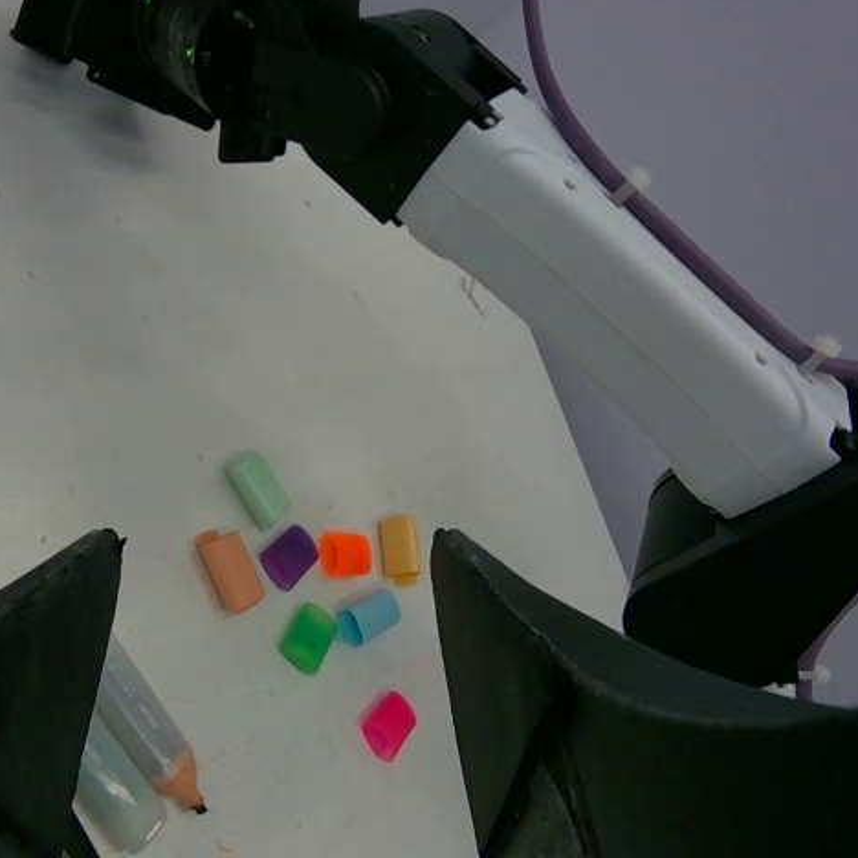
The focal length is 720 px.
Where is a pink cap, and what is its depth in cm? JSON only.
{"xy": [389, 721], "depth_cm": 41.7}
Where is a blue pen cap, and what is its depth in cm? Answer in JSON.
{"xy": [373, 615], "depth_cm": 42.8}
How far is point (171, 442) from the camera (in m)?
0.391
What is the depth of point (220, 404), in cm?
42.3
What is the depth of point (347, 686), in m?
0.418
